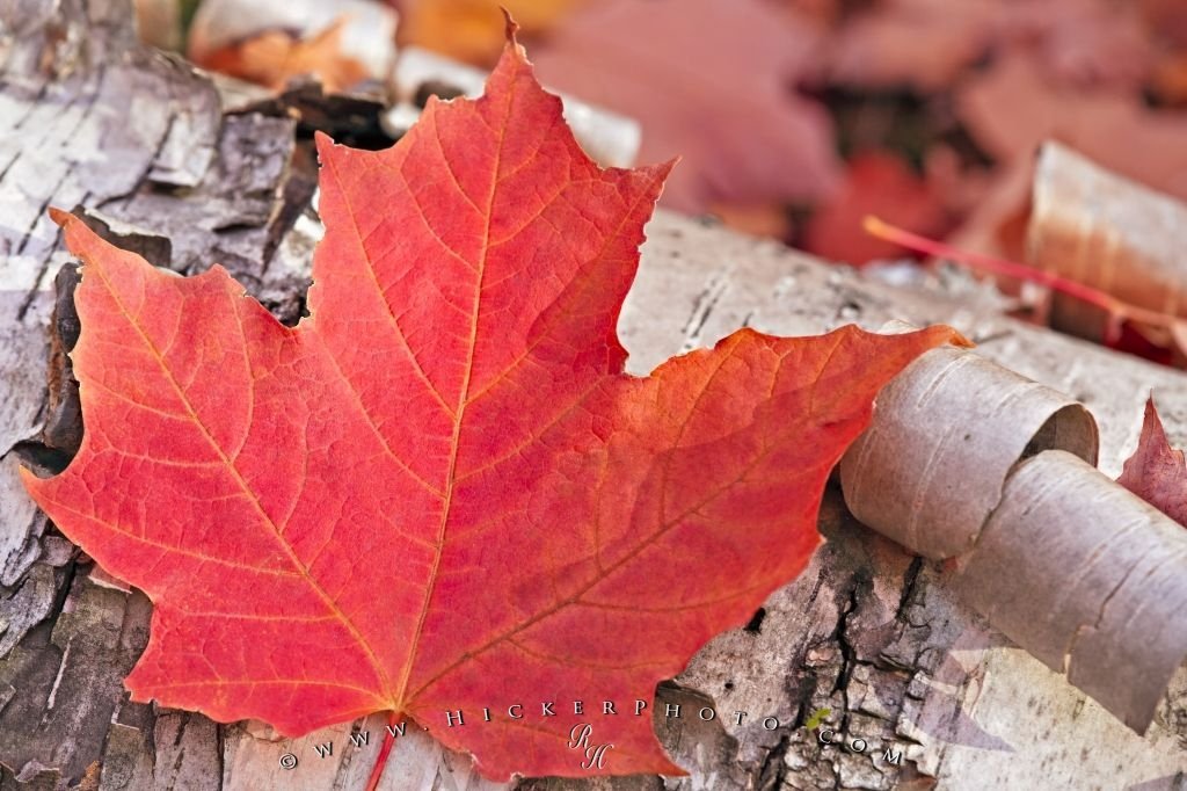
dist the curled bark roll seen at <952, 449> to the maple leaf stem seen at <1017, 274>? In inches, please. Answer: 3.3 in.
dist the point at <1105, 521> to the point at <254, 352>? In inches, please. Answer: 3.7 in.
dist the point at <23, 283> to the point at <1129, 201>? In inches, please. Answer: 6.6 in.
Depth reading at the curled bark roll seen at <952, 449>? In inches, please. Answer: 6.8 in.
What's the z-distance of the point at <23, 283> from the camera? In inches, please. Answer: 7.3 in.
